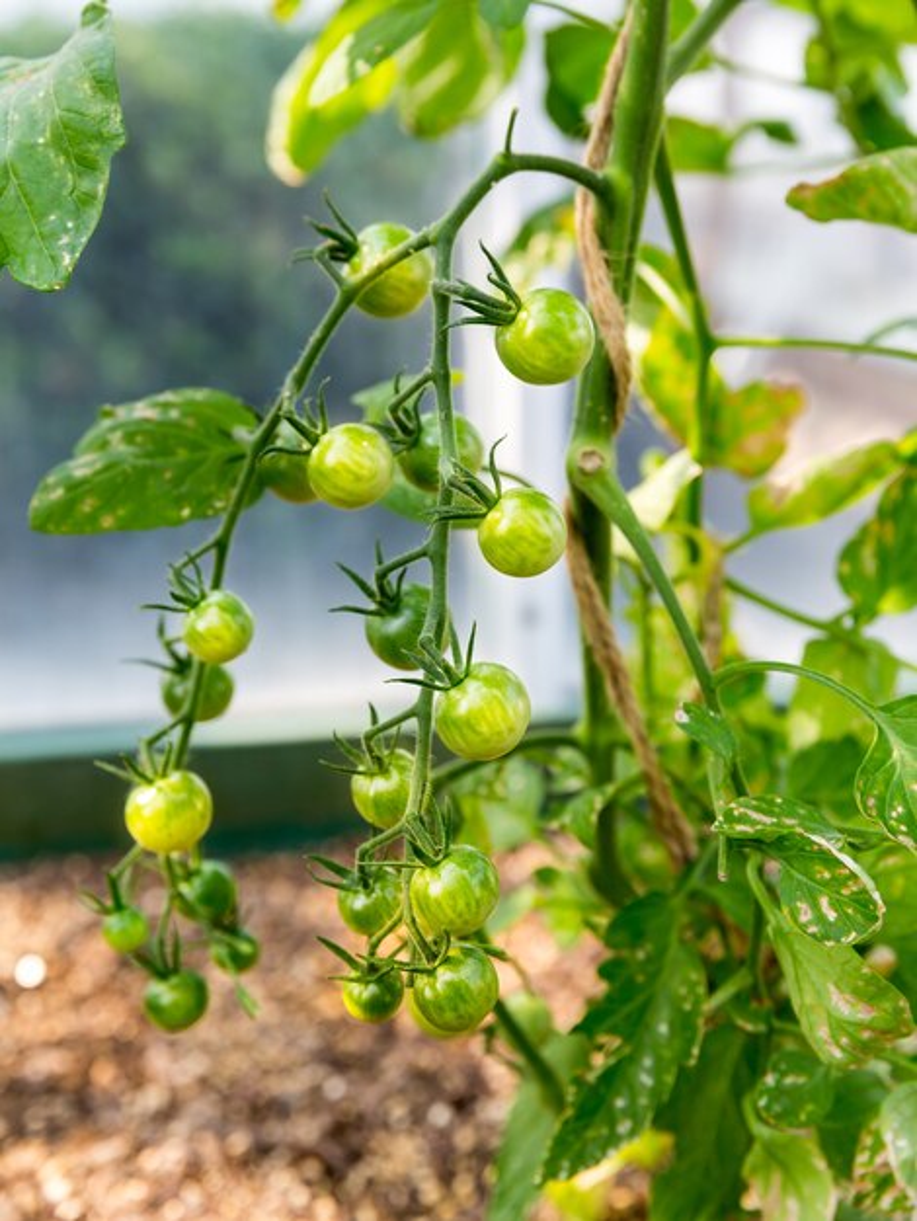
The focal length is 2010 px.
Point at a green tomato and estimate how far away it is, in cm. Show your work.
Location: (547, 338)
Edge pixels: (514, 373), (582, 305)
Size in the image = sqrt((582 - 514)**2 + (373 - 305)**2) = 96 px
Actual size ~ 2.5 cm
Distance from the camera = focal length * actual size / size in the image = 2010 * 2.5 / 96 = 52.3 cm
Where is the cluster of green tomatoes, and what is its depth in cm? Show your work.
Location: (393, 629)
Edge pixels: (194, 1021), (492, 260)
Size in the image = sqrt((492 - 194)**2 + (1021 - 260)**2) = 817 px
Actual size ~ 21.6 cm
Distance from the camera = focal length * actual size / size in the image = 2010 * 21.6 / 817 = 53.1 cm
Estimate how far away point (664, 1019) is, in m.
0.65
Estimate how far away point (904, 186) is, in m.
0.60
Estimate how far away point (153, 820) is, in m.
0.58
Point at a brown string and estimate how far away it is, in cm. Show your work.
Location: (578, 554)
Edge pixels: (625, 22), (677, 865)
Size in the image = sqrt((677 - 625)**2 + (865 - 22)**2) = 845 px
Actual size ~ 27.2 cm
Distance from the camera = focal length * actual size / size in the image = 2010 * 27.2 / 845 = 64.7 cm
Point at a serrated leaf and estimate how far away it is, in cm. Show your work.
Location: (638, 1032)
Edge pixels: (588, 1167), (676, 905)
Size in the image = sqrt((676 - 588)**2 + (1167 - 905)**2) = 276 px
Actual size ~ 8.9 cm
Distance from the camera = focal length * actual size / size in the image = 2010 * 8.9 / 276 = 64.8 cm
